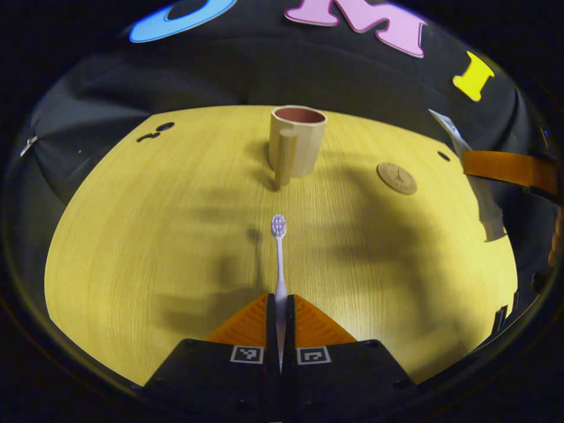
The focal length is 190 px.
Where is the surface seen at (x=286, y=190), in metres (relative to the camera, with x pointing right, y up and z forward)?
(0.006, 0.034, 0.257)

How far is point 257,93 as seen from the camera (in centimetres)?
39.9

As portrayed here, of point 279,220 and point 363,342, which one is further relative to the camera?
point 279,220

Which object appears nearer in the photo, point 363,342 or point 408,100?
point 363,342

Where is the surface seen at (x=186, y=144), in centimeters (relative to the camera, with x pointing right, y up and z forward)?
(-18.5, 14.8, 31.1)

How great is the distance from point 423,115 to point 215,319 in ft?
2.422

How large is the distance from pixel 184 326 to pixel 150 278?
0.227 ft

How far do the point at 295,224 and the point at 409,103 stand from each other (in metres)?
0.542

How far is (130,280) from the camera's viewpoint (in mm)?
148

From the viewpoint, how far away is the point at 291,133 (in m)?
0.187

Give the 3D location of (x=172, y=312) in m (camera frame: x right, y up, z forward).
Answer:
(-0.109, -0.113, 0.138)

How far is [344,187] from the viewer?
272mm

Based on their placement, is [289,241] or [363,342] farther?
[289,241]

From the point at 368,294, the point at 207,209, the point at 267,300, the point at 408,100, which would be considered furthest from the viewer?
the point at 408,100

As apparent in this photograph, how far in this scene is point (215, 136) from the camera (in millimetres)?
335

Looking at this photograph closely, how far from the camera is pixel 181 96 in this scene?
1.194ft

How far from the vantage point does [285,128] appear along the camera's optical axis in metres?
0.208

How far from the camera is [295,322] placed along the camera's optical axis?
95mm

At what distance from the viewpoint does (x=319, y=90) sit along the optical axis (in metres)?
0.378

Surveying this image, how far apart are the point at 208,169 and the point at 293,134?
0.152 metres

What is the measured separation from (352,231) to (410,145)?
405mm

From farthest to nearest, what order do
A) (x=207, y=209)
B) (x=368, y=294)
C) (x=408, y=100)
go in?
(x=408, y=100)
(x=207, y=209)
(x=368, y=294)

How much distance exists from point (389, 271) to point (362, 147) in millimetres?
289
